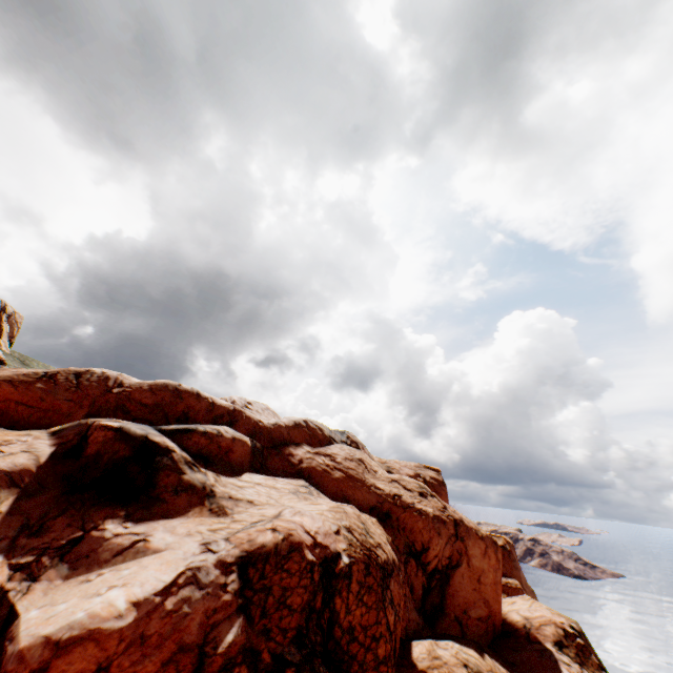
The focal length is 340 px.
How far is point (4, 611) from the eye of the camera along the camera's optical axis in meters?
11.8

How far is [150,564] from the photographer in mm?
13750

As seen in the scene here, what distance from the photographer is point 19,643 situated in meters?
10.1

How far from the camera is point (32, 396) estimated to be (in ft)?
78.9

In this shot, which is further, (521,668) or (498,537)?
(498,537)

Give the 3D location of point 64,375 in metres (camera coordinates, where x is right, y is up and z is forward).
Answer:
(-21.29, -3.09, 26.36)

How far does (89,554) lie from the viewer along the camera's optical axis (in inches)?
576

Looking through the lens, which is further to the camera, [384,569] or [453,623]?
[453,623]

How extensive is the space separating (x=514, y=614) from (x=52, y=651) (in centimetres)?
3818

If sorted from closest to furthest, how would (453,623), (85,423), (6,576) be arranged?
(6,576) < (85,423) < (453,623)

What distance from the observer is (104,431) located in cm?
2006

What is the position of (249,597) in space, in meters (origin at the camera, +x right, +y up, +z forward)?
(-3.50, -10.54, 13.58)

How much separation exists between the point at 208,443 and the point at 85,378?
12.2 meters

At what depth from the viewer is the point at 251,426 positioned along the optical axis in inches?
1174

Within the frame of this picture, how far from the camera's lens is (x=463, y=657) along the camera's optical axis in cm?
1875

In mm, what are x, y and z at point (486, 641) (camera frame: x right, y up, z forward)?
(12838, -26171, 28828)

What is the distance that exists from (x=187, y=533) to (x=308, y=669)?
25.6ft

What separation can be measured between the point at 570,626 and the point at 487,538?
371 inches

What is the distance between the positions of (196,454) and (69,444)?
23.6 feet

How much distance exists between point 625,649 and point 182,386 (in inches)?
3721

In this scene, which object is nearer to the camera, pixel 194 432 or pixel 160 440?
pixel 160 440

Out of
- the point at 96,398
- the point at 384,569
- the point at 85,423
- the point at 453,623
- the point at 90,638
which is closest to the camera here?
the point at 90,638

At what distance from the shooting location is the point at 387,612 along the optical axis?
1636cm
